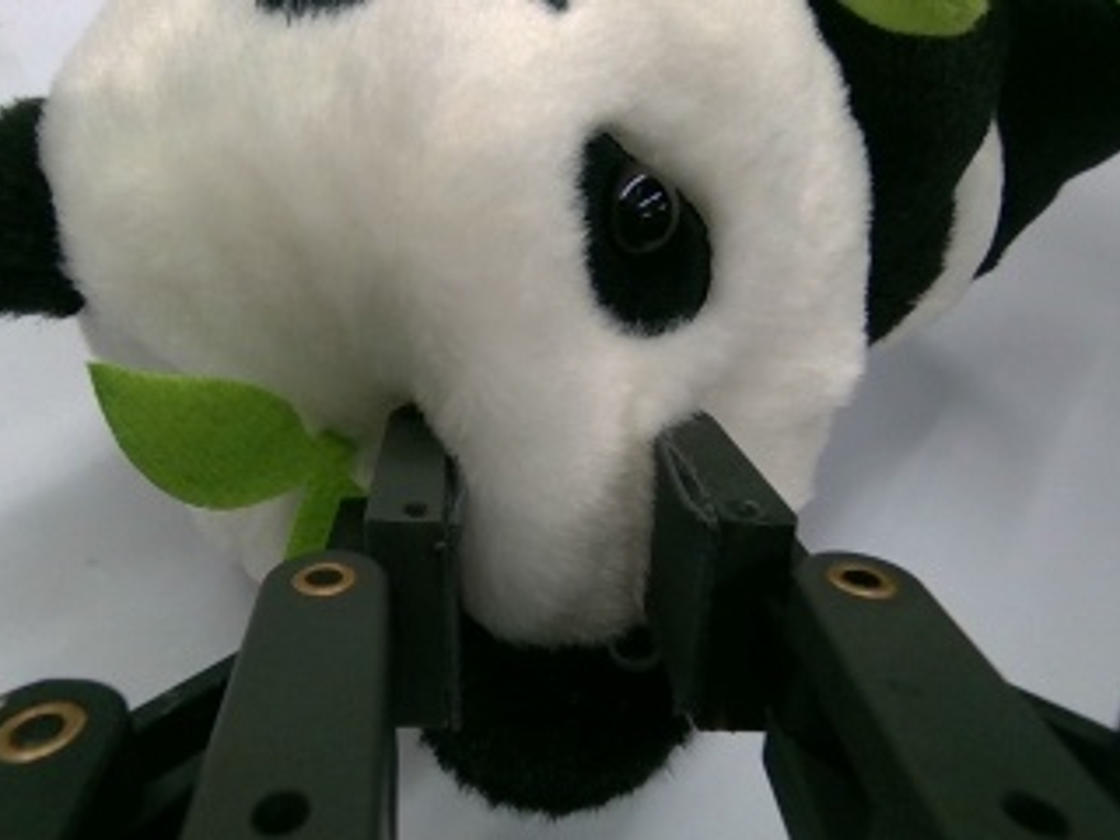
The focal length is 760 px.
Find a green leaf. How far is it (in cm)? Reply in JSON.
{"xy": [204, 435], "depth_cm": 11.2}
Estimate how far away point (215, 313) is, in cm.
11.3
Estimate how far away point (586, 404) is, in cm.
8.8
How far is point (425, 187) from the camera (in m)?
0.094
